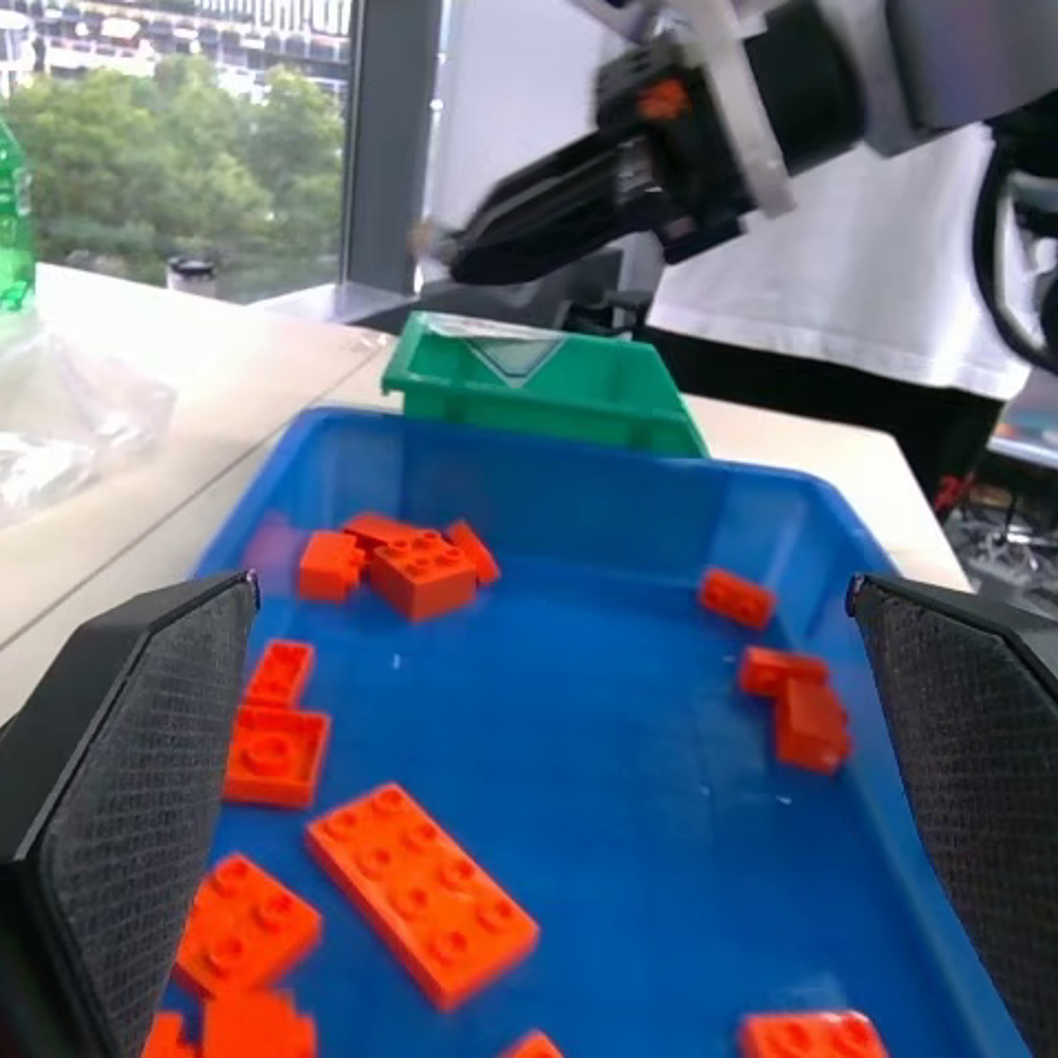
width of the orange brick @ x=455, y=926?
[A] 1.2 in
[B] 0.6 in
[A] 1.2 in

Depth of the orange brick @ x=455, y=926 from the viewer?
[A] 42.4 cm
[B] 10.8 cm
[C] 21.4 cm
[C] 21.4 cm

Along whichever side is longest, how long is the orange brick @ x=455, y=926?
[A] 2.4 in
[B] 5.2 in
[A] 2.4 in

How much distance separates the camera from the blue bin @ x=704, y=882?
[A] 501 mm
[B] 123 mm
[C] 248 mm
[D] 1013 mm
[C] 248 mm

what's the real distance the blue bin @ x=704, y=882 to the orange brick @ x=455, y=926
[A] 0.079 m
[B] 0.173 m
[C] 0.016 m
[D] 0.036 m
[A] 0.079 m

